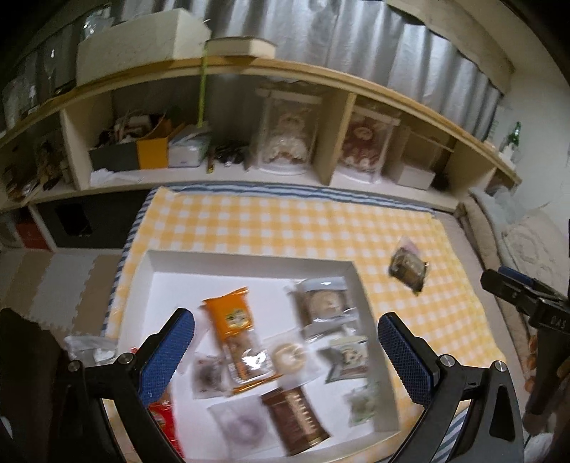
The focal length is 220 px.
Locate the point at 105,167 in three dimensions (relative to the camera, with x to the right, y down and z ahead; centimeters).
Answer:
(-51.8, -22.9, 46.3)

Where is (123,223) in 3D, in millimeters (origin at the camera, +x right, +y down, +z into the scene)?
(-505, -74, 571)

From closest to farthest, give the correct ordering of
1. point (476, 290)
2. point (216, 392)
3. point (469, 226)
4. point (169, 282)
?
point (216, 392)
point (169, 282)
point (476, 290)
point (469, 226)

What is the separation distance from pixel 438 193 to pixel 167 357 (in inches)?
35.78

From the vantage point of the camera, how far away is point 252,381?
0.754ft

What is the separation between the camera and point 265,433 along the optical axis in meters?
0.197

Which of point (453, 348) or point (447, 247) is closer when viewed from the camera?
point (453, 348)

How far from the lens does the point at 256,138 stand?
53.2cm

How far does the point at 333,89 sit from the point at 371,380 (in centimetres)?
59.3

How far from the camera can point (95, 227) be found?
552 mm

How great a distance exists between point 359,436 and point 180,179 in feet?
2.011

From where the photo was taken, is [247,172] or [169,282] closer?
[169,282]

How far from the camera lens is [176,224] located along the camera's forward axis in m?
0.380

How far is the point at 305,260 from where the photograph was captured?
1.114ft

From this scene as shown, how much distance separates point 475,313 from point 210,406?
551 millimetres

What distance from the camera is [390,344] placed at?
0.293 ft

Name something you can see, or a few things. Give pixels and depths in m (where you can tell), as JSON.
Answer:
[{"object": "round biscuit pack", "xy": [322, 303], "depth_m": 0.310}, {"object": "white shallow box", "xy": [249, 258], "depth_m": 0.320}, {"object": "dark wrapped snack", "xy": [408, 271], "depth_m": 0.404}, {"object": "low wooden shelf", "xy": [338, 167]}, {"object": "donut", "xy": [289, 356], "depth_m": 0.269}, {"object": "yellow checked cloth", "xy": [285, 221], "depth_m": 0.443}]

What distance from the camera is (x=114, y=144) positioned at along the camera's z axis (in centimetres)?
43.4
